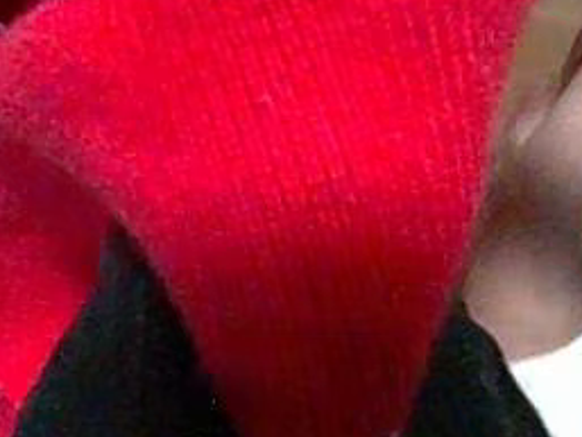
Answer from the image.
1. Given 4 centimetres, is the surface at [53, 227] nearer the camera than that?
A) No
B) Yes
A
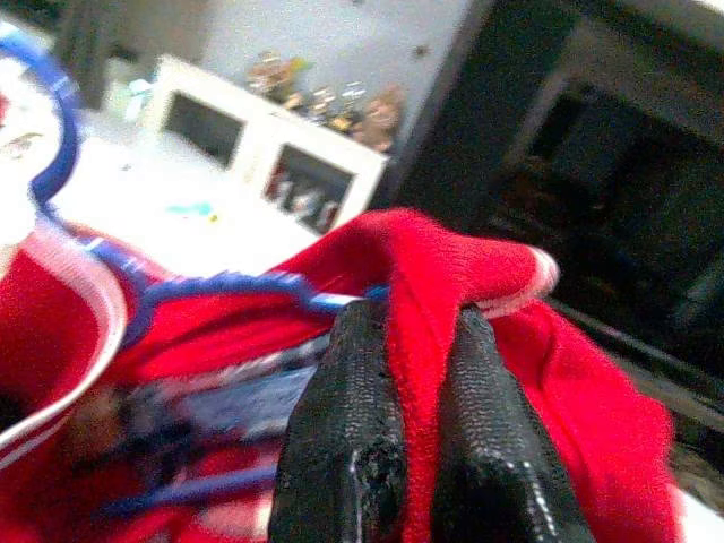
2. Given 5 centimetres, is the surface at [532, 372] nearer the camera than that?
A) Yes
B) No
B
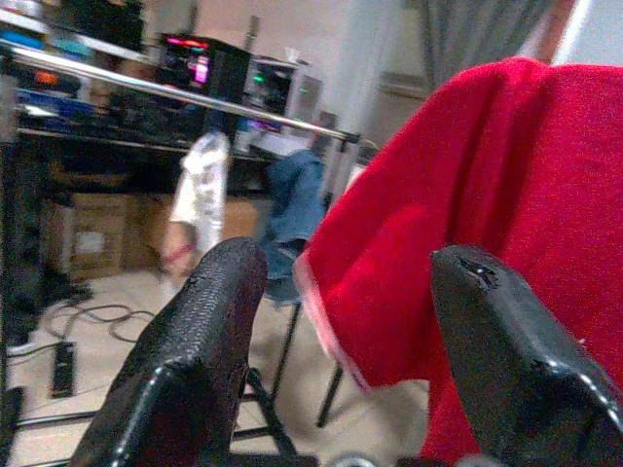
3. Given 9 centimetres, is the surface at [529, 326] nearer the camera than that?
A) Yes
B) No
A
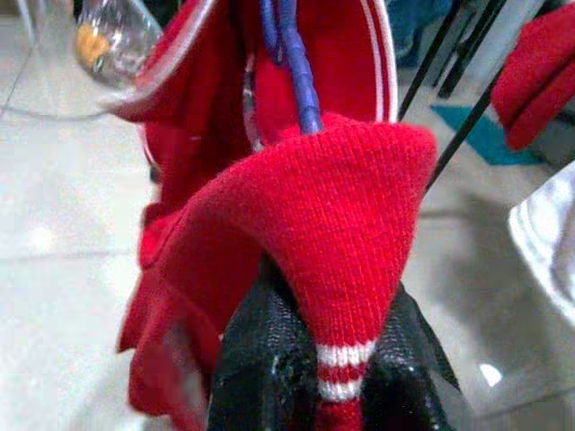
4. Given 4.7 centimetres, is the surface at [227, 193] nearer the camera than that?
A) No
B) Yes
A
